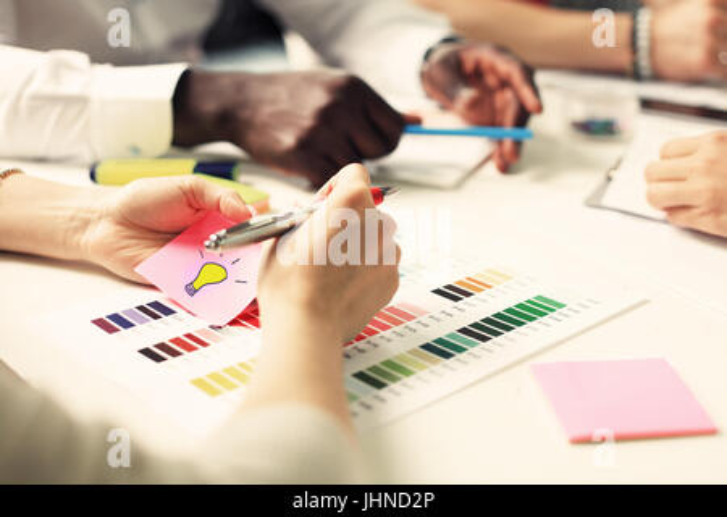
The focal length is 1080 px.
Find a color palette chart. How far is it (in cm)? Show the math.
Location: (377, 361)
Endpoints: (67, 346), (634, 302)
Apparent span = √((634 - 67)² + (346 - 302)²) = 569 px
Physical span ≈ 30.5 cm
Depth = focal length · physical span / apparent span = 1080 · 30.5 / 569 = 57.9 cm
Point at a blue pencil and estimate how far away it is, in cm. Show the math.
Location: (475, 131)
Endpoints: (404, 130), (532, 134)
Apparent span = √((532 - 404)² + (134 - 130)²) = 128 px
Physical span ≈ 10.3 cm
Depth = focal length · physical span / apparent span = 1080 · 10.3 / 128 = 86.9 cm
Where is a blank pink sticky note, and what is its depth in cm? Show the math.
Location: (621, 399)
Endpoints: (542, 386), (708, 416)
Apparent span = √((708 - 542)² + (416 - 386)²) = 169 px
Physical span ≈ 8.4 cm
Depth = focal length · physical span / apparent span = 1080 · 8.4 / 169 = 53.7 cm
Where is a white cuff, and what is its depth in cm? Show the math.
Location: (133, 109)
Endpoints: (105, 157), (157, 65)
Apparent span = √((157 - 105)² + (157 - 65)²) = 106 px
Physical span ≈ 8.2 cm
Depth = focal length · physical span / apparent span = 1080 · 8.2 / 106 = 83.5 cm
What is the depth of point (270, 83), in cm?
85.0
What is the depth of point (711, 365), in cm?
57.4
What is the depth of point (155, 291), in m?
0.63
